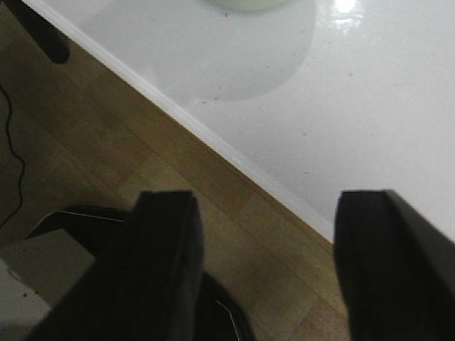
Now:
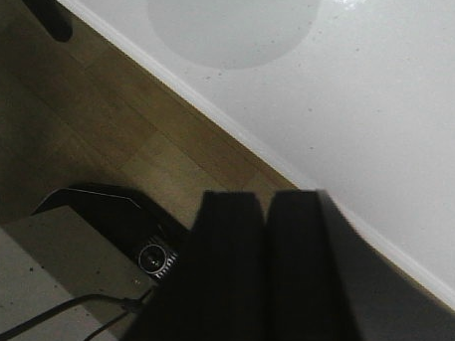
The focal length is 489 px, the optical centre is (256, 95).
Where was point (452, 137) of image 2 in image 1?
[446, 162]
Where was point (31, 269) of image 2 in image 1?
[24, 295]
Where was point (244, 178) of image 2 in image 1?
[241, 200]
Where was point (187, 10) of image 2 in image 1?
[183, 35]
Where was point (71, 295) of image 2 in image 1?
hidden
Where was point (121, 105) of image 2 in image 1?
[118, 127]
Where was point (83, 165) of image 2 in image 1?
[78, 188]
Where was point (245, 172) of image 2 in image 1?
[242, 194]
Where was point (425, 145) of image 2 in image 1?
[419, 170]
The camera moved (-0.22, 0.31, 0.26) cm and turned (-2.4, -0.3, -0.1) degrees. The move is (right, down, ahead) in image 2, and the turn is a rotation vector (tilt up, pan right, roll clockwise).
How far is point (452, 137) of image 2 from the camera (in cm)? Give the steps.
Same point in image 1: (446, 162)
Lens distortion: small
With the camera's turn undone = (446, 162) rotated by (2.4, 0.3, 0.1) degrees = (448, 142)
Shift in y = 142 - 137 = 5 px, too small to triangulate
Depth by eye ≈ 35.3 cm
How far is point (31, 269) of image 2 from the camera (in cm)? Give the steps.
Same point in image 1: (24, 295)
Lens distortion: small
With the camera's turn undone = (24, 295) rotated by (2.4, 0.3, 0.1) degrees = (30, 271)
Shift in y = 271 - 269 = 2 px, too small to triangulate
Depth by eye ≈ 66.6 cm
